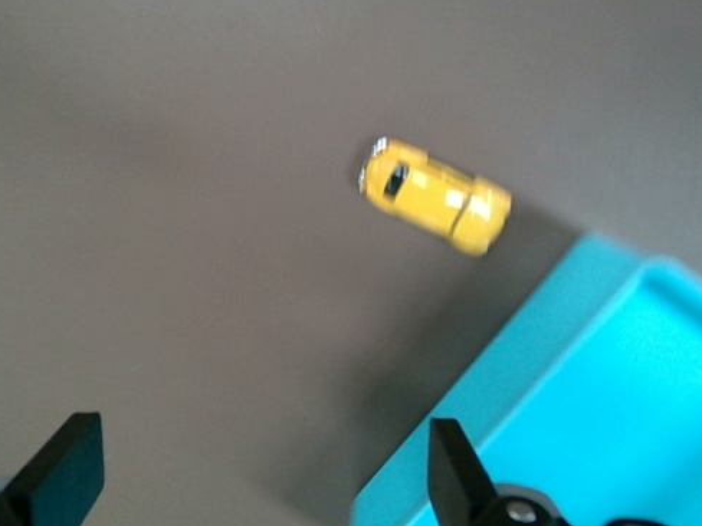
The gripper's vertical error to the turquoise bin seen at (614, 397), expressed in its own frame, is 4 inches down.
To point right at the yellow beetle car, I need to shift 3 inches right and 2 inches up.
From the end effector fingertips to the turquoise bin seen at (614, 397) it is 15 inches.
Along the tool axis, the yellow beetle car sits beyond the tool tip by 9 inches.
